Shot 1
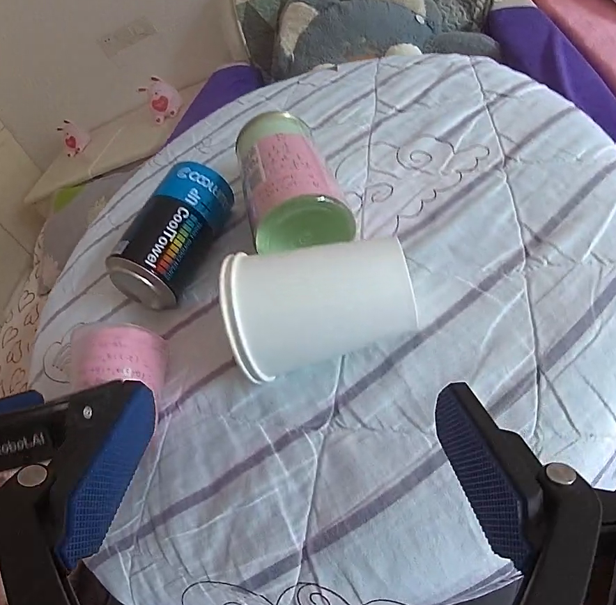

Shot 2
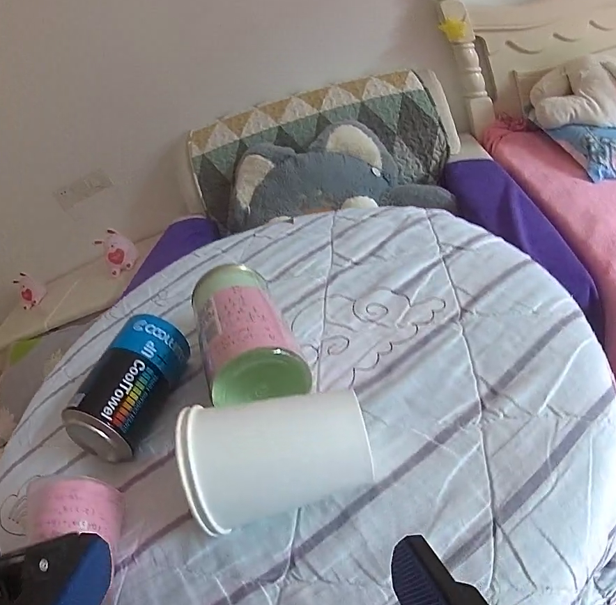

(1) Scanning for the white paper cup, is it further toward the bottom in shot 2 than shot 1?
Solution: yes
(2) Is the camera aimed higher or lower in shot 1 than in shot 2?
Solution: lower
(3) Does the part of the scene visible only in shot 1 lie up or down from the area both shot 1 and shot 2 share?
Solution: down
